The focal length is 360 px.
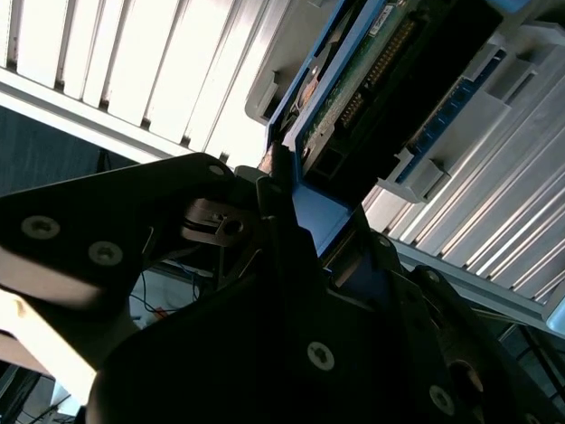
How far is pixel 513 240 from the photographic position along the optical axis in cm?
41.2

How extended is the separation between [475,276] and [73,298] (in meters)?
0.471

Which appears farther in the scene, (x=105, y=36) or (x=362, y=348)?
(x=105, y=36)

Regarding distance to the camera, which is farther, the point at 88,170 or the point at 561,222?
the point at 88,170

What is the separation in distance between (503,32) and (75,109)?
14.81 inches

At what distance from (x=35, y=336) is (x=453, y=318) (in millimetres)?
106

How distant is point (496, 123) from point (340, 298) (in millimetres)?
332

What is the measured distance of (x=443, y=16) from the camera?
106 mm

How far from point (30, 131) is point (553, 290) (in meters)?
1.410

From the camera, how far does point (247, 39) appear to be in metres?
0.298

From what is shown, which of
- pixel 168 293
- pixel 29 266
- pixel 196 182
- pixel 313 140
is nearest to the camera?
pixel 29 266

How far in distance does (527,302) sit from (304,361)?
519 millimetres

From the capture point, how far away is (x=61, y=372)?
6.7cm

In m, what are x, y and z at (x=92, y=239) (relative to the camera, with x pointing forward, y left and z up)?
(0.072, 0.039, -0.006)

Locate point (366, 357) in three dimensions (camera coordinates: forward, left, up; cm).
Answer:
(7.4, -1.7, -3.0)

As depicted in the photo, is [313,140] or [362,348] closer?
[362,348]

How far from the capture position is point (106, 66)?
309 mm

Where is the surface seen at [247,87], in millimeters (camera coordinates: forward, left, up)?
(319, 32, 112)

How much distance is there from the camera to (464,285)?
17.77 inches

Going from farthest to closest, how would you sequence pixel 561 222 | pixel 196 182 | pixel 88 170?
1. pixel 88 170
2. pixel 561 222
3. pixel 196 182

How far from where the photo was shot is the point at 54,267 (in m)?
0.064

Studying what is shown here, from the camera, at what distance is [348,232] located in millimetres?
138

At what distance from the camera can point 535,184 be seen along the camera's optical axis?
37.4 cm
